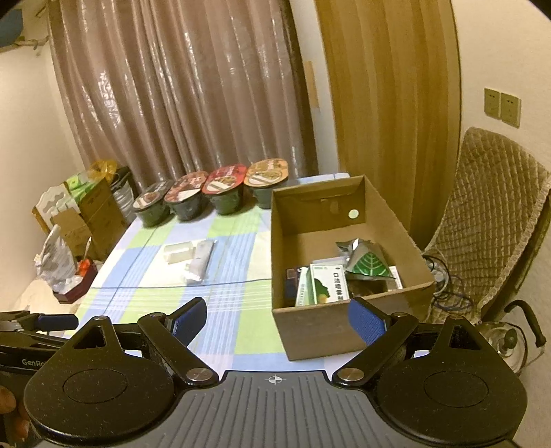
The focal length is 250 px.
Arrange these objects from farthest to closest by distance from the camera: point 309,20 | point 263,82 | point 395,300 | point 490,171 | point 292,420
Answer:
point 263,82
point 309,20
point 490,171
point 395,300
point 292,420

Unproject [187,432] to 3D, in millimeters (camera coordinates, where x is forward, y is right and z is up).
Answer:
(38, -17, -38)

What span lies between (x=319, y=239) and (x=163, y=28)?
63.43 inches

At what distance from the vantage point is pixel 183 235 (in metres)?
0.73

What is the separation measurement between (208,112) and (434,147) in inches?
51.81

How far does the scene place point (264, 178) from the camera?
0.72 meters

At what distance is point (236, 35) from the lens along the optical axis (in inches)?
47.29

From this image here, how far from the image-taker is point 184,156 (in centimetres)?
162.5

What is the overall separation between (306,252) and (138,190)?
1652 millimetres

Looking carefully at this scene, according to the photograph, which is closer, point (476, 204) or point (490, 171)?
point (490, 171)

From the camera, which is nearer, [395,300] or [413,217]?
[395,300]

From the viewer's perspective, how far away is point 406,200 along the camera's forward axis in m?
0.92

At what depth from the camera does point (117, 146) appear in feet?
5.29

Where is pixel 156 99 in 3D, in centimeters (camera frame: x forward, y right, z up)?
(137.5, -75.4, 89.7)

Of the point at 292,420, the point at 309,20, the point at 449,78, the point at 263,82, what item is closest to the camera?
the point at 292,420

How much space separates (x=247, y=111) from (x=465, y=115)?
1.25 metres

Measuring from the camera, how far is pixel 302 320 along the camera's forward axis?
0.31 meters

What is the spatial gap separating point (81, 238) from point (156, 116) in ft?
2.93

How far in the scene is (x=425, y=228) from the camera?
0.99m

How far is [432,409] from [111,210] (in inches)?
68.48

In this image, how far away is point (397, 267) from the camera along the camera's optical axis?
0.42m

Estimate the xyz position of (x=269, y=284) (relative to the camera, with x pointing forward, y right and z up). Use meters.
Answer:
(0.521, -0.008, -0.093)
